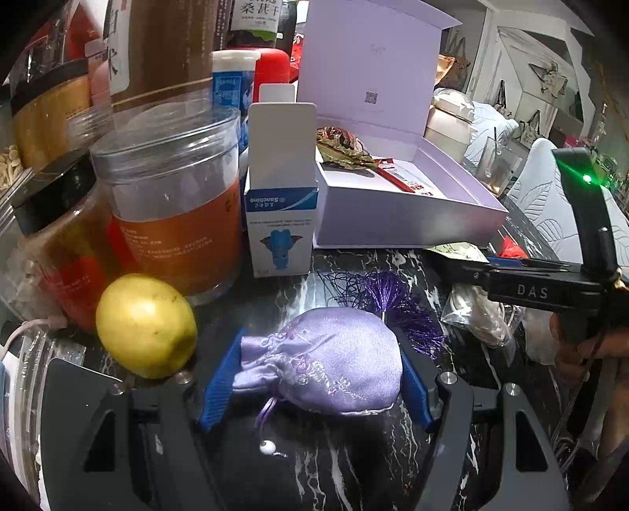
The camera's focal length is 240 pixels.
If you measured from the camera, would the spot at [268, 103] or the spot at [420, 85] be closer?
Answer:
the spot at [268, 103]
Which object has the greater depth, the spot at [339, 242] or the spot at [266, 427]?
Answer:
the spot at [339, 242]
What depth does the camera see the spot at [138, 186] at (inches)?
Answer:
approx. 3.1 inches
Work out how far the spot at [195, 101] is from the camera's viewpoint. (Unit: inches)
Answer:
approx. 3.3 inches
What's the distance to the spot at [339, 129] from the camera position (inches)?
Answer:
approx. 10.8 inches
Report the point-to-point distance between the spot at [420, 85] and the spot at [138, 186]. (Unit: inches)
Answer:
approx. 16.1 inches
